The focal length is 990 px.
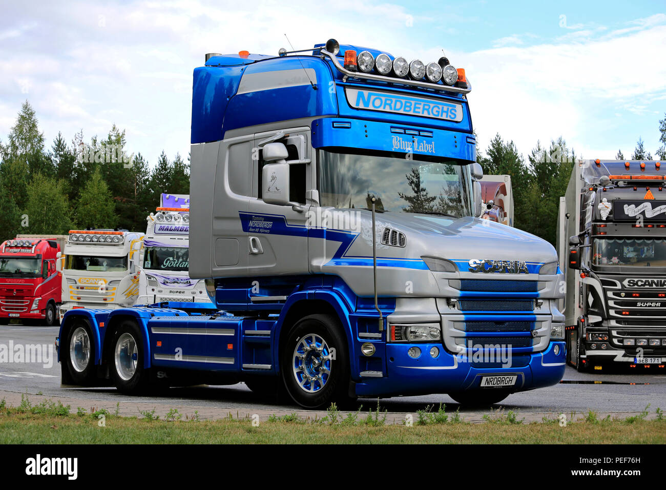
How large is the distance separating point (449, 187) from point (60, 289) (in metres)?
35.6

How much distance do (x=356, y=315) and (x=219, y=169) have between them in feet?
10.4

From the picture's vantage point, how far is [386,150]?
11906mm

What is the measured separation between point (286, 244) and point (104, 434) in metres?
4.04

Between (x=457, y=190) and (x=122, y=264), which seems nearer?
(x=457, y=190)

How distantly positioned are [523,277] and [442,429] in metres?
3.04

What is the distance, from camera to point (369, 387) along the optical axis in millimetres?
11031

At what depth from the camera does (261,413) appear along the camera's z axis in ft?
36.3

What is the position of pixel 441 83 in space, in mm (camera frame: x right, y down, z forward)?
(1389, -2066, 12648)

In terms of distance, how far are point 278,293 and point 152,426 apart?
11.5 feet

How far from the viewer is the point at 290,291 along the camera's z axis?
12.2 meters

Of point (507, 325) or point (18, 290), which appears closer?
point (507, 325)

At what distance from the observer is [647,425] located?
945 cm

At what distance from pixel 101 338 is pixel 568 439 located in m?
8.78

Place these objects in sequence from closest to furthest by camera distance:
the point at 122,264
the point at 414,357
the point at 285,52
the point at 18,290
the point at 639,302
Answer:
the point at 414,357 → the point at 285,52 → the point at 639,302 → the point at 122,264 → the point at 18,290

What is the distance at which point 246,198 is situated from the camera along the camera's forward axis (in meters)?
12.5

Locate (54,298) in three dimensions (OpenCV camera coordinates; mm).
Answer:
(-12347, 2374, 43750)

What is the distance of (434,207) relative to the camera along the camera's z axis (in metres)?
12.1

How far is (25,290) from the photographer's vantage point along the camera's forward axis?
42375 mm

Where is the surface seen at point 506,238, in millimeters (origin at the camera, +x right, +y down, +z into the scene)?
(2062, -82, 11695)

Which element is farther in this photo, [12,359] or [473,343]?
[12,359]

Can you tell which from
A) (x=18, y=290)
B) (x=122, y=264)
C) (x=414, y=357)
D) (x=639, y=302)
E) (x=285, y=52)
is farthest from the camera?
(x=18, y=290)

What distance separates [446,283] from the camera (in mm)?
10969
